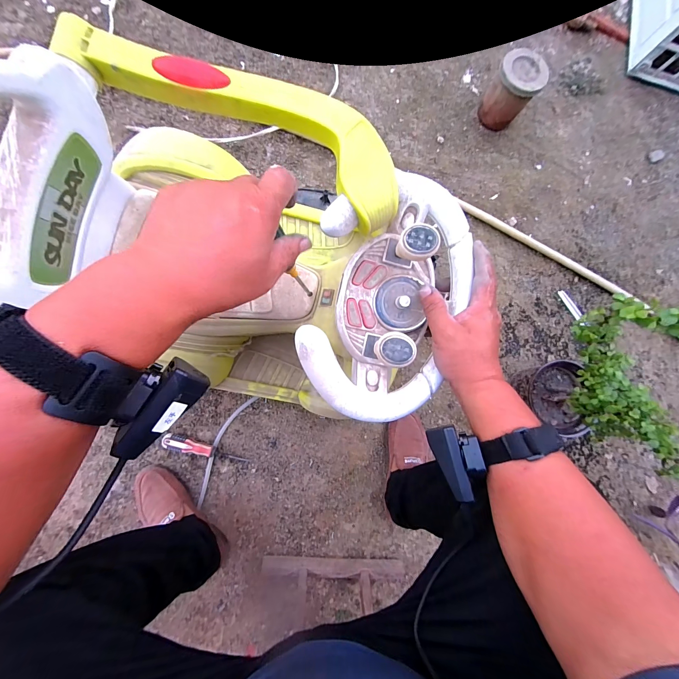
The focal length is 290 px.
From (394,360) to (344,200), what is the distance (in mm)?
174

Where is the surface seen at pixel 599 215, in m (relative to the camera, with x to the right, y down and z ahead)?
(0.764, -0.364, 0.864)

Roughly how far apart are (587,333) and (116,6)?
4.228 feet

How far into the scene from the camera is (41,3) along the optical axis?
717 mm

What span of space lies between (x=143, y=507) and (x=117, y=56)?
2.440 ft

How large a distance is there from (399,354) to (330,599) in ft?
2.311

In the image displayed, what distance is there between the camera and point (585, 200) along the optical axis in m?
0.854

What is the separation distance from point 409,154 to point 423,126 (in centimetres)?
9.1

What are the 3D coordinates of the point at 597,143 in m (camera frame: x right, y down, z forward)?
(0.777, -0.590, 0.883)

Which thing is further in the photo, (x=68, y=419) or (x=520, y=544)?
(x=520, y=544)

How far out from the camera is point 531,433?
25.8 centimetres

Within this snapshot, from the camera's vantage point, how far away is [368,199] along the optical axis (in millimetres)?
300

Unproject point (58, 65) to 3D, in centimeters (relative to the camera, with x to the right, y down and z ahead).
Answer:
(-26.2, -25.5, 27.4)

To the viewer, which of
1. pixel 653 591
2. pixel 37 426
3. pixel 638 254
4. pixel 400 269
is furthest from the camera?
pixel 638 254

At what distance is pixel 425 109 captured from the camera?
83.0 cm

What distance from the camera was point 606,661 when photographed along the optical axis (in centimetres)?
18.7

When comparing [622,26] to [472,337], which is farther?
[622,26]

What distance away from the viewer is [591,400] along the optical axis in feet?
1.672

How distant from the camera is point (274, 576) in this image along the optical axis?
64.3 cm

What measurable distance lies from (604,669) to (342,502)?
0.570 meters

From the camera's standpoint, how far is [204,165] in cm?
47.6

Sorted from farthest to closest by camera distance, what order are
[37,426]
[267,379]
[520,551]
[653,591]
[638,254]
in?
1. [638,254]
2. [267,379]
3. [520,551]
4. [653,591]
5. [37,426]

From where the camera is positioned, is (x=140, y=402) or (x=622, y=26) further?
(x=622, y=26)
